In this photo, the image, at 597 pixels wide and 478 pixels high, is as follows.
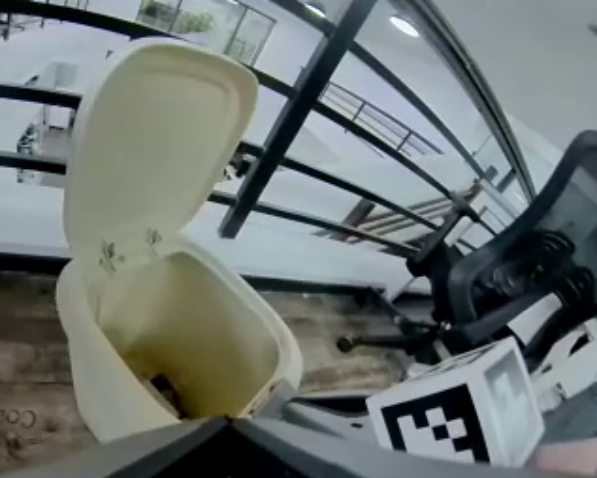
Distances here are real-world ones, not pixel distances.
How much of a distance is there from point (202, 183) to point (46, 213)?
0.620 m

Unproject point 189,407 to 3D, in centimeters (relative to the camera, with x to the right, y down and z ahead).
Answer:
(-21.1, 34.9, 49.1)

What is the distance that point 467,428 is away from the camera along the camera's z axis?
0.126 m

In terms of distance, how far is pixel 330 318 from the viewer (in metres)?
1.131

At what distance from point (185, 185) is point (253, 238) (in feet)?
2.498

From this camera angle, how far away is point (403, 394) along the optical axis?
0.148 m

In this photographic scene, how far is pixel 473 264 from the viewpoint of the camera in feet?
2.695

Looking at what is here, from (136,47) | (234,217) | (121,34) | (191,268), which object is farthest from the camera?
(234,217)

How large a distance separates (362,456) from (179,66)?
251mm

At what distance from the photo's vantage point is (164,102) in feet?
0.663

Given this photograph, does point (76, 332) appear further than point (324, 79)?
No

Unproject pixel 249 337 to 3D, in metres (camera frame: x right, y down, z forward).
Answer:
(-0.062, 0.133, 0.364)

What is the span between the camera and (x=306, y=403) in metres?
0.239

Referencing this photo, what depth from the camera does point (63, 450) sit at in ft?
1.056

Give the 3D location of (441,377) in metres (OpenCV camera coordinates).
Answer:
(0.081, 0.071, 0.143)

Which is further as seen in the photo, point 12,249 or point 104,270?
point 12,249

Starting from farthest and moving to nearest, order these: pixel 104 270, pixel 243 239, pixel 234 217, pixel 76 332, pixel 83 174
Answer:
pixel 243 239 → pixel 234 217 → pixel 104 270 → pixel 76 332 → pixel 83 174

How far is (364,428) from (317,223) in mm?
960

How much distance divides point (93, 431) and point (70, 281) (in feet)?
1.237

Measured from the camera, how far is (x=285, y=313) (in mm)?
1003

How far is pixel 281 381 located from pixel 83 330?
215mm

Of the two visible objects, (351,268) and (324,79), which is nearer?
(324,79)

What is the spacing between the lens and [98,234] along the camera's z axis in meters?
0.249
